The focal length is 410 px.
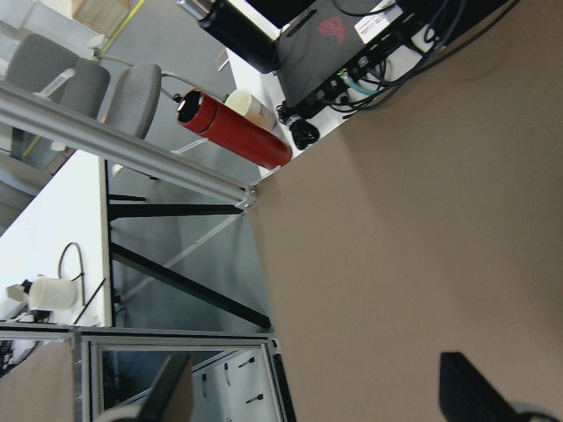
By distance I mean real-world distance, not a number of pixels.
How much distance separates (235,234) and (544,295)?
5.158 feet

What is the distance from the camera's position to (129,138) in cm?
51.5

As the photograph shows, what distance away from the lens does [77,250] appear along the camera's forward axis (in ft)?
4.102

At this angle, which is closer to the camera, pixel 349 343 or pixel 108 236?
pixel 349 343

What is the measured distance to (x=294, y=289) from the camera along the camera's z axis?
1.984 ft

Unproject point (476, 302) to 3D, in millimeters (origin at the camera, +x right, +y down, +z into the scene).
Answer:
(209, 96, 439)

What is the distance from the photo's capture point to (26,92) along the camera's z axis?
1.410 feet

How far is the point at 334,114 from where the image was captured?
712 millimetres

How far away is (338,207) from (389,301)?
0.158 metres

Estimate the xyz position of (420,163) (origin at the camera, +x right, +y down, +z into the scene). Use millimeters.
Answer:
(179, -64, 530)

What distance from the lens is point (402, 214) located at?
1.728 feet

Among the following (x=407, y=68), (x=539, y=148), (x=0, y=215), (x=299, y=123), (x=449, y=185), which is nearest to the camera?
(x=539, y=148)

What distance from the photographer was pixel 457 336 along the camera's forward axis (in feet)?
1.447

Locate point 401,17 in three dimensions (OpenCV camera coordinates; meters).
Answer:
(0.175, -0.287, 0.598)

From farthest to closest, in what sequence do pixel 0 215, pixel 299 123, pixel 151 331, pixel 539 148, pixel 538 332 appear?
1. pixel 0 215
2. pixel 151 331
3. pixel 299 123
4. pixel 539 148
5. pixel 538 332

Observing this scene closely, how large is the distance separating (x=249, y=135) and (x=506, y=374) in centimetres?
48.7

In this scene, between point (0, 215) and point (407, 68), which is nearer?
point (407, 68)

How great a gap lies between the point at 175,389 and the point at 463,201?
1.448 ft

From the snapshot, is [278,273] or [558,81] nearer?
[558,81]

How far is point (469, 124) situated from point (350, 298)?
0.264 m

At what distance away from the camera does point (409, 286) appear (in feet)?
1.618

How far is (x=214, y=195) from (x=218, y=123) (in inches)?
4.43

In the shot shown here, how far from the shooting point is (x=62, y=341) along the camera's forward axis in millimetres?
1011
